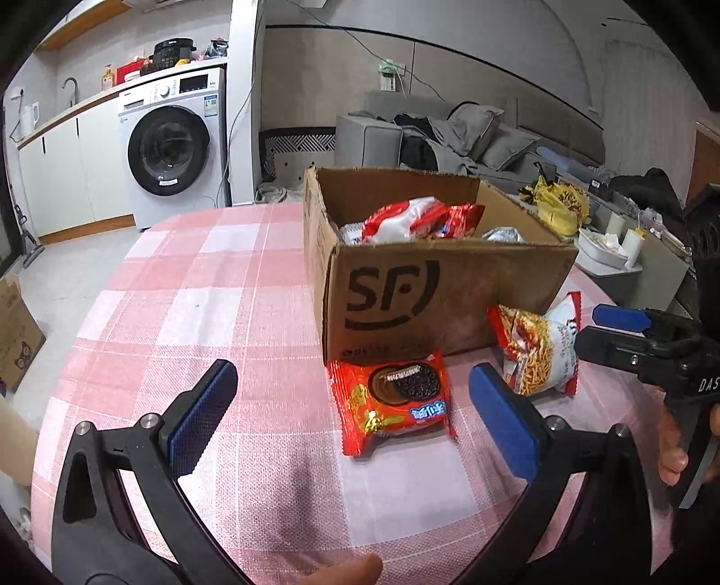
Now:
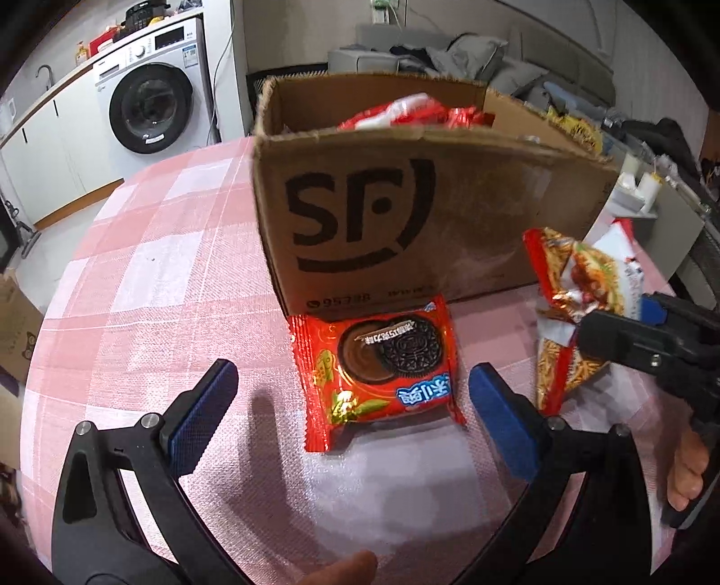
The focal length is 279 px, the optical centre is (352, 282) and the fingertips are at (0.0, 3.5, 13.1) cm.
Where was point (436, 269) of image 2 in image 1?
[435, 330]
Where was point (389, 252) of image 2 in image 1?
[405, 318]
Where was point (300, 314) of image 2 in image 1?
[336, 360]
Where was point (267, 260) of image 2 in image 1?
[324, 319]
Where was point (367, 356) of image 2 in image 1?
[389, 387]
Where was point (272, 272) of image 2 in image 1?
[324, 328]
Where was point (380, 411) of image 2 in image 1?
[399, 423]
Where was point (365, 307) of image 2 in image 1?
[384, 356]
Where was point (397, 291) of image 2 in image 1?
[407, 346]
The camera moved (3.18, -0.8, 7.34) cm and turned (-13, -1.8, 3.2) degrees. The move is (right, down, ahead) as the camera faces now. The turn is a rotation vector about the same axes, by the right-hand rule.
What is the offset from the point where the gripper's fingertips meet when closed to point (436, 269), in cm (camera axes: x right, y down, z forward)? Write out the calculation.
Same point in image 1: (435, 330)
Lens distortion: small
Corrected for the turn = (435, 330) rotated by (13, 1.8, -3.2) degrees = (444, 261)
Disparity in x = 444 − 436 = 8 px, too small to triangulate
Depth by eye ≈ 18.1 cm
Right of the camera ≈ 5.7 cm
Down from the camera ≈ -0.9 cm
From the fingertips = (right, down, depth) − fingertips = (5.7, -0.9, 18.1) − (0.0, 3.5, 13.1) = (5.7, -4.4, 5.0) cm
Would the fingertips close on that exact spot? no
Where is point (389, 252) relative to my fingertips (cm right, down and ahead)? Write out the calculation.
Same point in image 1: (405, 318)
Lens distortion: too large to triangulate
Depth by eye ≈ 15.9 cm
Right of the camera = (x − centre x) × depth ÷ focal length = (389 − 352) × 15.9 ÷ 279 = 2.1 cm
Down from the camera = (y − centre y) × depth ÷ focal length = (252 − 282) × 15.9 ÷ 279 = -1.7 cm
From the fingertips = (right, down, depth) − fingertips = (2.1, -1.7, 15.9) − (0.0, 3.5, 13.1) = (2.1, -5.2, 2.8) cm
Would the fingertips close on that exact spot? no
